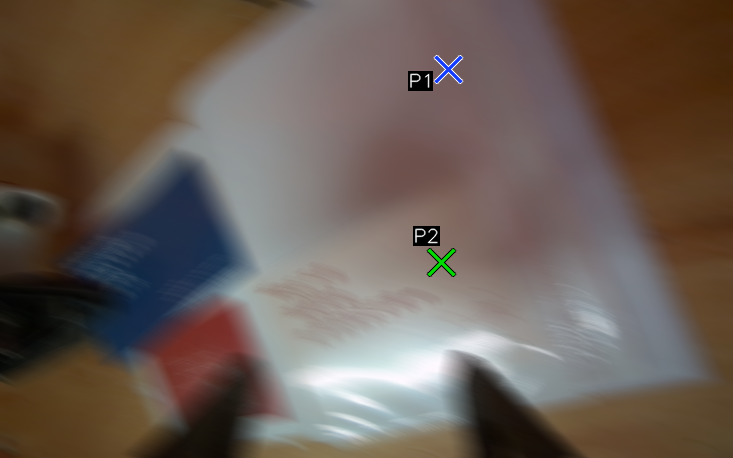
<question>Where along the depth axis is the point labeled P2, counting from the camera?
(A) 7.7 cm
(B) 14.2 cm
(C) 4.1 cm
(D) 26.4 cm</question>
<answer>B</answer>
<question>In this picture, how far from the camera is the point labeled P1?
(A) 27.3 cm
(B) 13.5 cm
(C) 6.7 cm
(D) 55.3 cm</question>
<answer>B</answer>
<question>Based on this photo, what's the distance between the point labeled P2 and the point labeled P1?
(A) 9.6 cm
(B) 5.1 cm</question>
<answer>A</answer>
